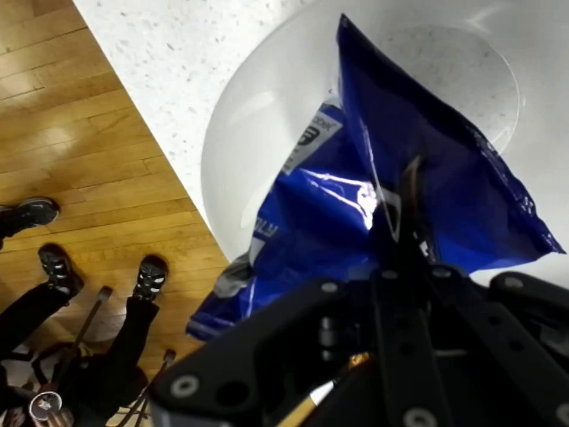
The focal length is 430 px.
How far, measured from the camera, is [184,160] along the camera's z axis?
286 millimetres

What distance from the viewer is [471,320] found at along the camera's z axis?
0.321 feet

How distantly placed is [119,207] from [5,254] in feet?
2.256

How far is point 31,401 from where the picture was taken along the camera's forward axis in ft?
5.329

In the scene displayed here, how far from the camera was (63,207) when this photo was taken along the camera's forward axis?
5.558 ft

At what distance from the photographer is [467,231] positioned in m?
0.140

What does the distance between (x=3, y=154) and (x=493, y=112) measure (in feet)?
5.635

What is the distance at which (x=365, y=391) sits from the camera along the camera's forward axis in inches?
3.37

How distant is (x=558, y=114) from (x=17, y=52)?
57.61 inches

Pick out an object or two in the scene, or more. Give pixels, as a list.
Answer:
- packet (315, 220)

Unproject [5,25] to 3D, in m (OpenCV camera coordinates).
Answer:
(-0.762, -0.517, 1.245)

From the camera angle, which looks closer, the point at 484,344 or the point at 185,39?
the point at 484,344

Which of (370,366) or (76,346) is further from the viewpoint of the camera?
(76,346)

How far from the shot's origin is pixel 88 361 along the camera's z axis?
1.880 m

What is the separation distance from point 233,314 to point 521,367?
3.74 inches

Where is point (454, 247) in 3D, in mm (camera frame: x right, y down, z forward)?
(57, 11, 141)

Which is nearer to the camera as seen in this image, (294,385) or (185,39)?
(294,385)

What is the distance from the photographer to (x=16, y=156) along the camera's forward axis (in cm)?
155.7
